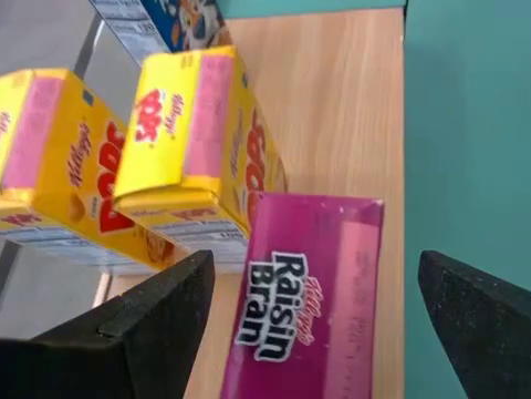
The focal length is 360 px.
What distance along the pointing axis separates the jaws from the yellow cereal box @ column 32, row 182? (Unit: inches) 1.5 inches
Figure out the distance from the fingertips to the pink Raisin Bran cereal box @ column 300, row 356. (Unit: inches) 1.0 inches
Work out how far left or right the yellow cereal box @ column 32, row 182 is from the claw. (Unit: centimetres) left 11.0 centimetres
